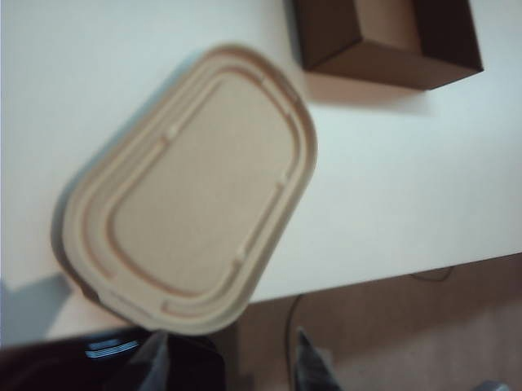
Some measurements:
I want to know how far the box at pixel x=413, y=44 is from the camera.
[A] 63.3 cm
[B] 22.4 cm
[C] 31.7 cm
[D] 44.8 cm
D
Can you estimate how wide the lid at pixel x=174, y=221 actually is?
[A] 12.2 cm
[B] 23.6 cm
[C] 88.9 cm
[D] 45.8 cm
A
